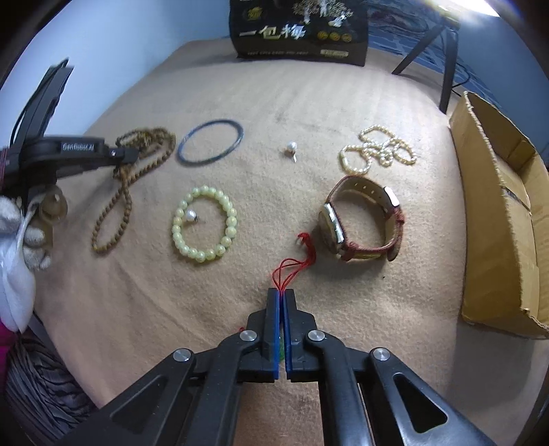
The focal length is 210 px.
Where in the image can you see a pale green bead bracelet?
(205,223)

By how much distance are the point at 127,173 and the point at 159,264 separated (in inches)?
5.11

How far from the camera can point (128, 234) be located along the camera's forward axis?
163 millimetres

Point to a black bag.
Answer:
[298, 30]

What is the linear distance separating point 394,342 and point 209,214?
163 millimetres

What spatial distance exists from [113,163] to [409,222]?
28.4 centimetres

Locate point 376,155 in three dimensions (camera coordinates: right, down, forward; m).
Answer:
(0.091, -0.075, 0.166)

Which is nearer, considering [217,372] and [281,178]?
[217,372]

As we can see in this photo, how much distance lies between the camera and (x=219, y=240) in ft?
0.49

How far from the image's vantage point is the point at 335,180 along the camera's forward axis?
6.27 inches

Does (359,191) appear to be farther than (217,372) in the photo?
Yes

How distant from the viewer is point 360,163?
0.16 m

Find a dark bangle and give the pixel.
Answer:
(209,142)

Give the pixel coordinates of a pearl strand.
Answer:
[379, 151]

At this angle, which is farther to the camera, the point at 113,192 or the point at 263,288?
the point at 113,192

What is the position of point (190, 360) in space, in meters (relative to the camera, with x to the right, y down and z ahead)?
(-0.031, 0.043, 0.061)

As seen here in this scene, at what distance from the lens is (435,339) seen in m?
0.10

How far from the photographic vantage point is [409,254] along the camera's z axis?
0.428 feet

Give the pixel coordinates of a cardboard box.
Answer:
(498, 219)

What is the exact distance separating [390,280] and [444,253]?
57 millimetres

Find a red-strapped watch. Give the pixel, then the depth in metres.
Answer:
(360, 219), 0.144 metres

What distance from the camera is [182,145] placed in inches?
7.77

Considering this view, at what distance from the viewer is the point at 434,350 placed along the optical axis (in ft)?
0.33
